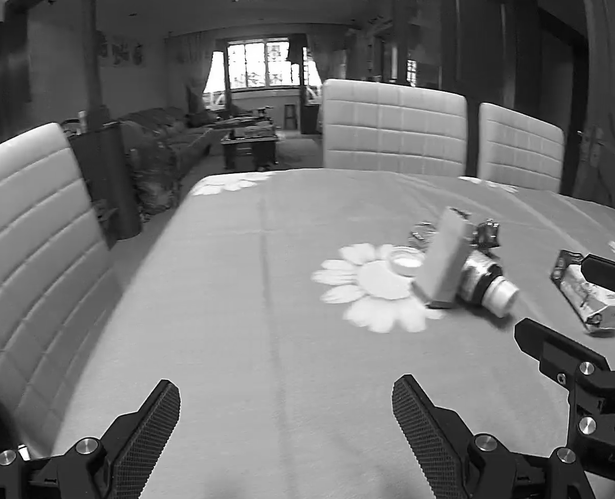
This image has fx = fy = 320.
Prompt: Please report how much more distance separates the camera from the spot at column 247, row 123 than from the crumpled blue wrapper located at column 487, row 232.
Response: 394.0 centimetres

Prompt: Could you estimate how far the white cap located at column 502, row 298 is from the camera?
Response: 22.4 centimetres

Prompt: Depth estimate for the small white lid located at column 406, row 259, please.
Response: 31.2 centimetres

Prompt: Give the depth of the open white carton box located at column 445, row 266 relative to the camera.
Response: 23.8 centimetres

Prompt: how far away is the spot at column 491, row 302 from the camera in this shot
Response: 23.2 centimetres

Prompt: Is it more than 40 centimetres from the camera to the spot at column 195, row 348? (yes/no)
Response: no

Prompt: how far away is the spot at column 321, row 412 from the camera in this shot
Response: 17.1 centimetres

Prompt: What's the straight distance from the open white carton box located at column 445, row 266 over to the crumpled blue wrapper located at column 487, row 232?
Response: 13.0 centimetres

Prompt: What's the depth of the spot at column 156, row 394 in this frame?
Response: 8.9 centimetres

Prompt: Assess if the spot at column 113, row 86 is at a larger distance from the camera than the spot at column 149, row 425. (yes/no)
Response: yes

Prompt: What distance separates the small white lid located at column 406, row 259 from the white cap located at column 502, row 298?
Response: 11.0 centimetres

